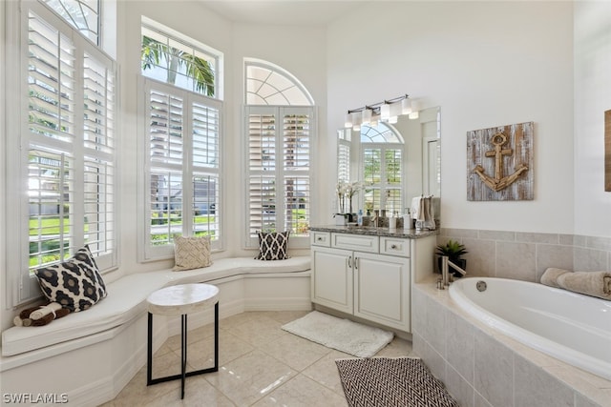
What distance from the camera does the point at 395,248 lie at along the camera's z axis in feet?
8.03

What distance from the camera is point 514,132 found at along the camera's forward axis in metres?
2.33

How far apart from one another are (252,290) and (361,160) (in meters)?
1.95

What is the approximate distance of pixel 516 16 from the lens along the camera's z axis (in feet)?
7.66

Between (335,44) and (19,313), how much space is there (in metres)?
3.94

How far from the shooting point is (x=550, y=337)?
1923 mm

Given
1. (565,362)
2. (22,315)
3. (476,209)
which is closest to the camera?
(565,362)

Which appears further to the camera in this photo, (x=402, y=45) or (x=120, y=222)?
(x=402, y=45)

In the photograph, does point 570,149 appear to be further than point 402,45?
No

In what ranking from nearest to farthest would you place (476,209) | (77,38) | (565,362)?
(565,362) → (77,38) → (476,209)

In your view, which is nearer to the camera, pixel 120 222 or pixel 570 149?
pixel 570 149

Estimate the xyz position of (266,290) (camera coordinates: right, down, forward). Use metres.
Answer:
(-0.44, 0.98, 3.13)

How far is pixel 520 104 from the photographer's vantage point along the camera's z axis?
2314 mm

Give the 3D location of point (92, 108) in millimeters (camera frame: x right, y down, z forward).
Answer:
(-1702, -761, 2207)

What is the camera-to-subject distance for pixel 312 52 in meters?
3.68

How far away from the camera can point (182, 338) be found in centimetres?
191

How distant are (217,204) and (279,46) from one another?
2.23 meters

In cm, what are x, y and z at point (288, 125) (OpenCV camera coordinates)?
(-22, -102, 361)

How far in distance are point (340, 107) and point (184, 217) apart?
90.0 inches

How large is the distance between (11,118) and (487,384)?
301cm

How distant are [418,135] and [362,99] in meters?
0.83

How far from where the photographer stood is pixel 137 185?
2.73m

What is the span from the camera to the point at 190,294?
194cm
